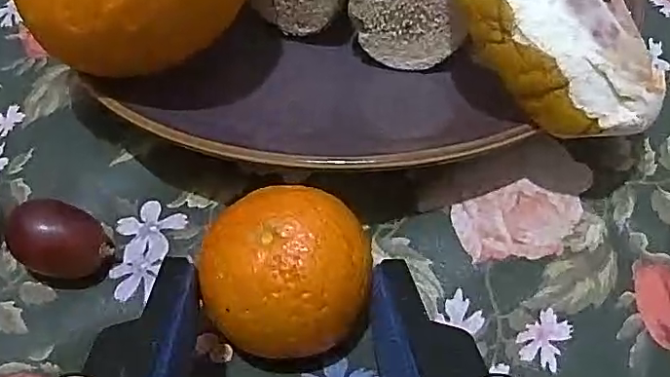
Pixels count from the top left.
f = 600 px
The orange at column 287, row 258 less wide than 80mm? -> Yes.
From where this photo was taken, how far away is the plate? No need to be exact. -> 164mm.
